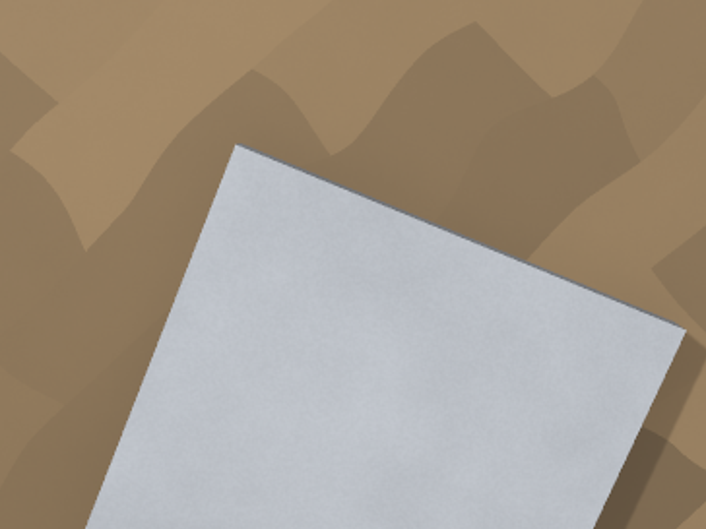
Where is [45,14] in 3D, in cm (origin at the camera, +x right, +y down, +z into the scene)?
(-6.3, -5.1, 19.9)

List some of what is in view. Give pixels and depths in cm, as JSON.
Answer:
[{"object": "tile", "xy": [369, 442], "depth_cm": 20.5}]

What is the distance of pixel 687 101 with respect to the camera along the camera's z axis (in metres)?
0.200

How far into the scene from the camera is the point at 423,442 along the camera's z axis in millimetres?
204

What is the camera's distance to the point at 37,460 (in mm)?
215

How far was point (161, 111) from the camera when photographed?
20.2 centimetres

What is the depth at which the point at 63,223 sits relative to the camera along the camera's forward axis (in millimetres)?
206

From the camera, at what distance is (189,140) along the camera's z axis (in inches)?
7.98

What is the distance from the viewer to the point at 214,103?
0.661 feet

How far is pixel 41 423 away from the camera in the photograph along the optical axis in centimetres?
21.3

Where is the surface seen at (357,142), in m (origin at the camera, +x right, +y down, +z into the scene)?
(0.001, -0.026, 0.202)
